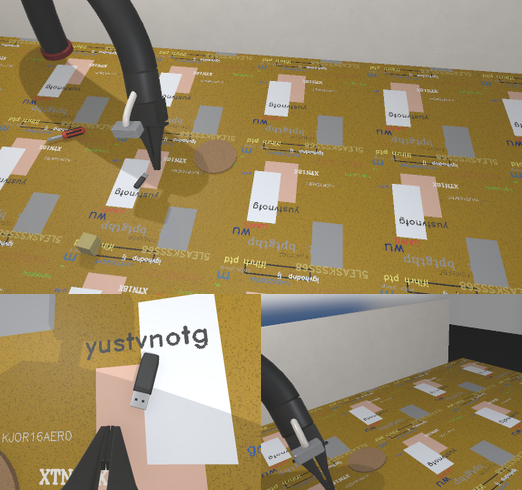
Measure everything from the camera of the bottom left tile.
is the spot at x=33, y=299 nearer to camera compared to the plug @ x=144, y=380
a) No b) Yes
a) No
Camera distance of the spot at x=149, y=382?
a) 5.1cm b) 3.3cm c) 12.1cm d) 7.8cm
c) 12.1cm
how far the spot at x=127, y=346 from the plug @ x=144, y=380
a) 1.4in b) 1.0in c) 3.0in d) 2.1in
a) 1.4in
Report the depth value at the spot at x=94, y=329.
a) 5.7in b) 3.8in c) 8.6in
a) 5.7in
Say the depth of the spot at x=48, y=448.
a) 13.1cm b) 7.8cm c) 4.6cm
a) 13.1cm
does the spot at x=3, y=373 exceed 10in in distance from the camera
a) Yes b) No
b) No
